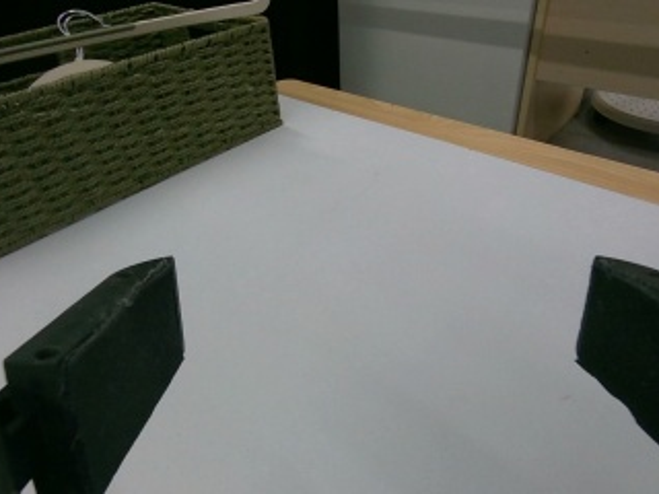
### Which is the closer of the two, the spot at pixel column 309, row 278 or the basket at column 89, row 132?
The spot at pixel column 309, row 278.

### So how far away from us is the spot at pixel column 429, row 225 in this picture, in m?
Roughly 0.366 m.

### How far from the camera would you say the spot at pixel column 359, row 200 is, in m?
Roughly 0.404 m.

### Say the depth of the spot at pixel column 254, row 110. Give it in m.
Roughly 0.510 m.

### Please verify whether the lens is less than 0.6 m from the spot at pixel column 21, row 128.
Yes.

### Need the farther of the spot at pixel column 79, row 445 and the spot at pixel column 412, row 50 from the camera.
The spot at pixel column 412, row 50.

